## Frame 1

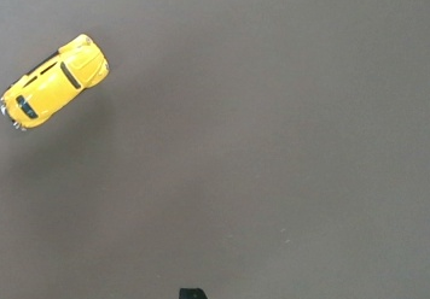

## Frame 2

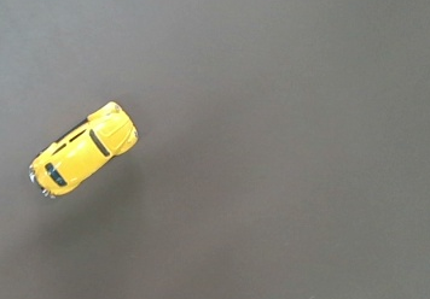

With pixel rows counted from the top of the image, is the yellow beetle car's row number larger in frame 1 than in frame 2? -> no
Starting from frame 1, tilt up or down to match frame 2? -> up
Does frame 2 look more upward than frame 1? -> yes
